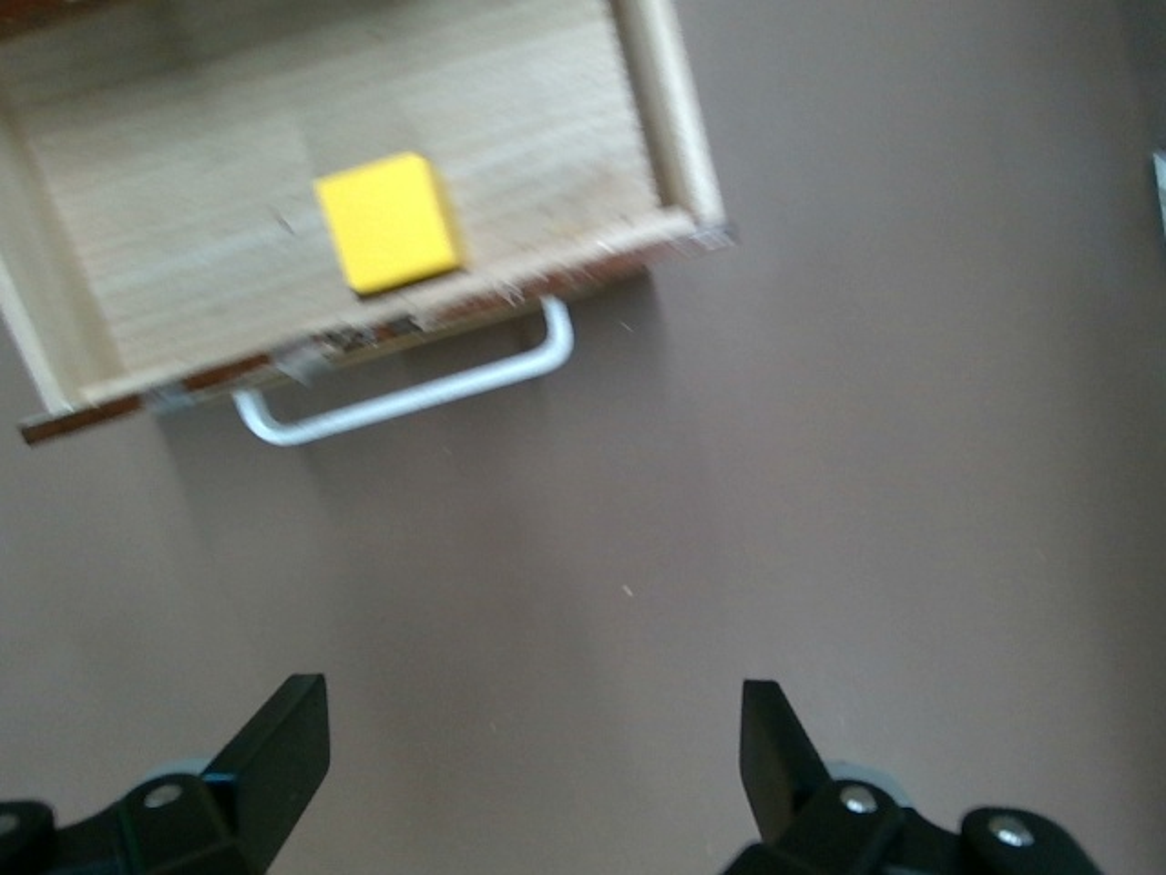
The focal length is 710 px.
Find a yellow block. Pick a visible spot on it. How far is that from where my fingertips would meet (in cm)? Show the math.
Where the fingertips would meet: pixel (541, 697), depth: about 16.4 cm
Yellow block: pixel (387, 208), depth: about 33.2 cm
Ahead = object depth - fingertip depth = 33.2 - 16.4 = 16.8 cm
Right of the fingertips: about -8.4 cm
Down from the fingertips: about -16.9 cm
Straight-line distance = sqrt(ahead^2 + right^2 + down^2) = sqrt(16.8^2 + (-8.4)^2 + (-16.9)^2) = 25.3 cm
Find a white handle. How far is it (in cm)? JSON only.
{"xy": [549, 356], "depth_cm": 34.6}
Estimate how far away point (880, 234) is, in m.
0.48
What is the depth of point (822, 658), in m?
0.52
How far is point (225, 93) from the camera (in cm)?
34.6
